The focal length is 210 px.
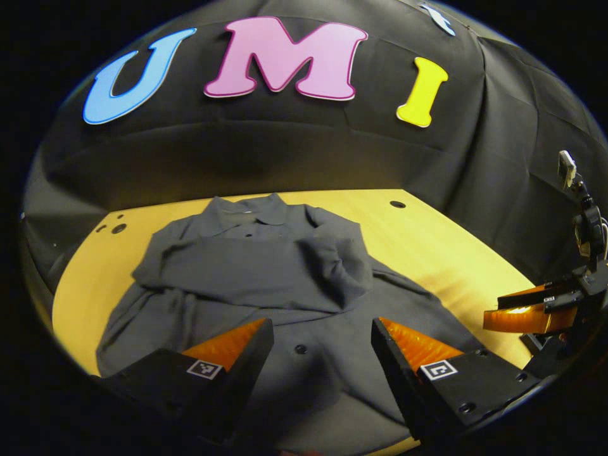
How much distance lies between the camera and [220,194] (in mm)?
563

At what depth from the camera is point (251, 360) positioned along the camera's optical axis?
8.6 cm

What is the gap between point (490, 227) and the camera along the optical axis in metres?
0.555

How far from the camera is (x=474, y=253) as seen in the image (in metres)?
0.379

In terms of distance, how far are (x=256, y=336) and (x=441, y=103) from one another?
2.687 feet

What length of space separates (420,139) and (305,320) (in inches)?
27.51

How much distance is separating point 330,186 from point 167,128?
523 mm

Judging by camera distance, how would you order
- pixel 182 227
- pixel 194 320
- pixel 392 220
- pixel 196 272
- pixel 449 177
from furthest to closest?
1. pixel 449 177
2. pixel 392 220
3. pixel 182 227
4. pixel 196 272
5. pixel 194 320

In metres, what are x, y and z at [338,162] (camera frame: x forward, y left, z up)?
(0.572, -0.100, 0.224)

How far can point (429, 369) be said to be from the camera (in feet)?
0.170

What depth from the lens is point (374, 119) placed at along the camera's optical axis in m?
0.479

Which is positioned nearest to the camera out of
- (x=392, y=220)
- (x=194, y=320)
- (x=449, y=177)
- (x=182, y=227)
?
(x=194, y=320)

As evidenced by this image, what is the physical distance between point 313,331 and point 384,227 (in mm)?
361

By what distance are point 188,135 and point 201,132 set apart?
36 millimetres

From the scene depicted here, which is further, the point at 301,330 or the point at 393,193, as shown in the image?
the point at 393,193

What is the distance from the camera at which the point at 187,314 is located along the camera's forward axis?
0.200m

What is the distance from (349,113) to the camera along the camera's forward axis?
45.6cm

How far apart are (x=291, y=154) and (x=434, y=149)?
20.93 inches

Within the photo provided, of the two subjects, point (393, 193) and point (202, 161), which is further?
point (393, 193)

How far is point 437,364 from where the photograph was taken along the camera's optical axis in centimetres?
5.4

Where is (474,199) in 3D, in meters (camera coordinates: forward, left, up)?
(0.609, -0.691, 0.139)

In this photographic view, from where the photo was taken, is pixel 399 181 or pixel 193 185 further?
pixel 399 181

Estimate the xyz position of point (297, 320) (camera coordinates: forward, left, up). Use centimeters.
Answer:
(21.1, 1.0, -12.1)
